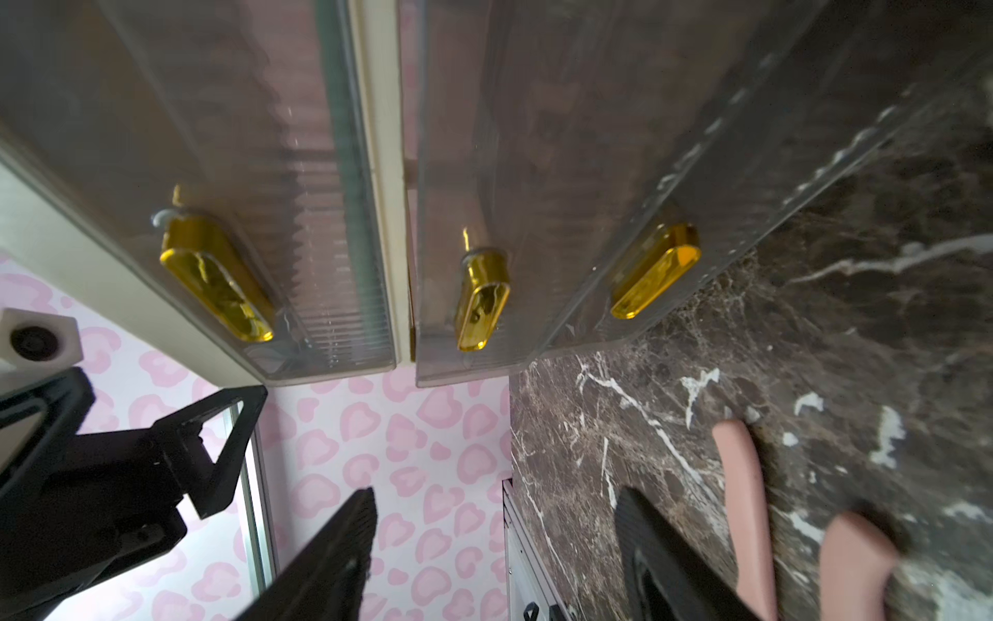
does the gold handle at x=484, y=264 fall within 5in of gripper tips yes
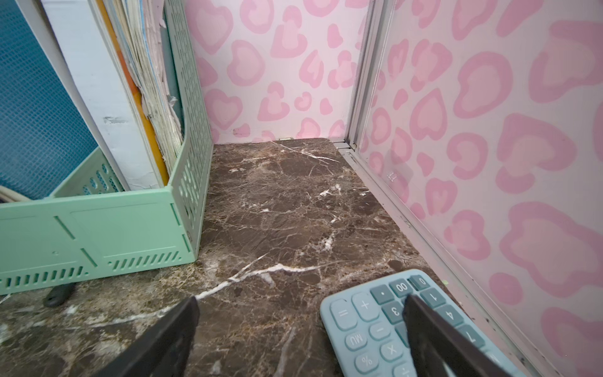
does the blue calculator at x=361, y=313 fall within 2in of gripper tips no
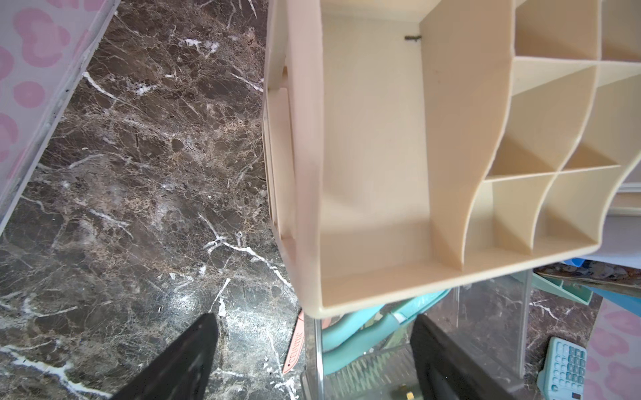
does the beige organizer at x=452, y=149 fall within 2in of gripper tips no
